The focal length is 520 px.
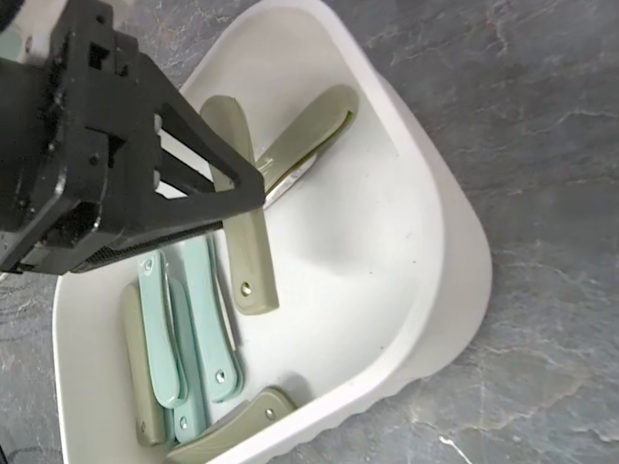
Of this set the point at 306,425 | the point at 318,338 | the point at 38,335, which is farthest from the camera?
the point at 38,335

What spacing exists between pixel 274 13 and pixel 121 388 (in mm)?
226

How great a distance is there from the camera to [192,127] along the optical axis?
0.194m

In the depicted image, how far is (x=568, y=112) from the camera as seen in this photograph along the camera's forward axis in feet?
0.691

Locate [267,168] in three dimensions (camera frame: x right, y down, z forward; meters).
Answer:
(-0.026, -0.032, 0.284)

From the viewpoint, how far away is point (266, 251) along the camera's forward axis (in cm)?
23.6

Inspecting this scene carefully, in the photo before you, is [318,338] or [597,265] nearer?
[597,265]

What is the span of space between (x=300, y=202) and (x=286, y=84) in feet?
0.187

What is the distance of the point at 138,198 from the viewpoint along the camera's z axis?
0.517 feet

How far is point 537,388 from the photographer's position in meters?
0.200

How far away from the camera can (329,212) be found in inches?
10.44

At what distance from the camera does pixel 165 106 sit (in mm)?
184

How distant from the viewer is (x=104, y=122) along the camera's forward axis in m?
0.145

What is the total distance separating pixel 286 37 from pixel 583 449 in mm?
178

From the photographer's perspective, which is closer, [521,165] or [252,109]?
[521,165]

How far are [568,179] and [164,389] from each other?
0.707 feet

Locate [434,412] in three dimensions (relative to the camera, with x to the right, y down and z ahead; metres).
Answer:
(0.045, 0.065, 0.219)
